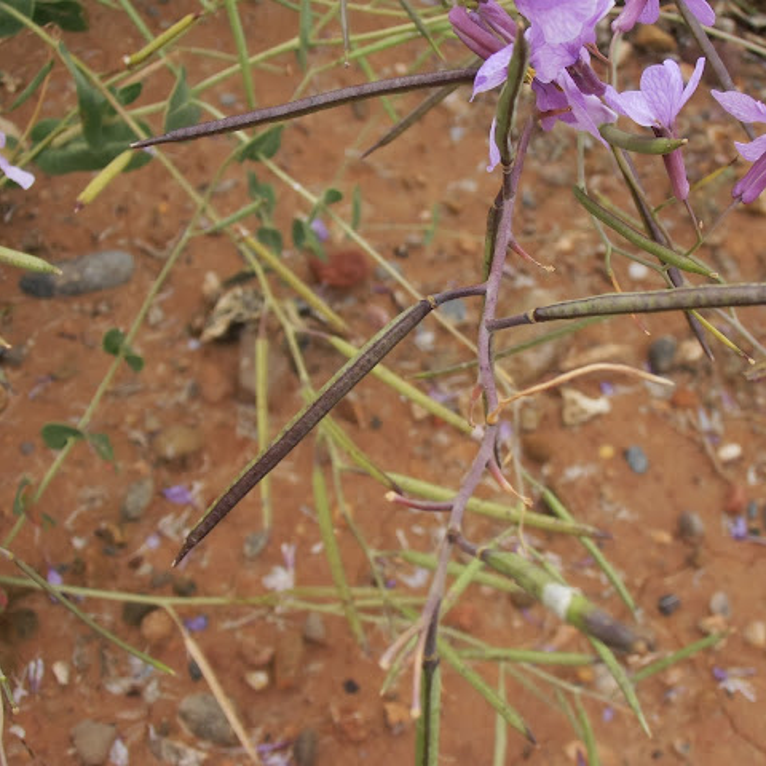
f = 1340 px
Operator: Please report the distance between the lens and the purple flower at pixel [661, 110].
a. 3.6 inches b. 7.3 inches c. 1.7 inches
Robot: b
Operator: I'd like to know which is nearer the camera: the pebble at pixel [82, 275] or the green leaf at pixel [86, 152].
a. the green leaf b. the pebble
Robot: a
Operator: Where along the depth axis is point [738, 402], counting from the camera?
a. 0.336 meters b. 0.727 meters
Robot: a
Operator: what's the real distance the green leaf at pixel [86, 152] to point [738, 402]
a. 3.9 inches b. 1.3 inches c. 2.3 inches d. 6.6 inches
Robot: d
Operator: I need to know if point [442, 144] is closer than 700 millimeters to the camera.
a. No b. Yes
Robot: b
